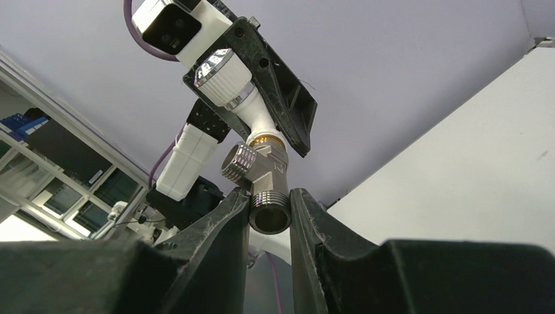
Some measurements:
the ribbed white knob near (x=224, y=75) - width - 0.036 meters
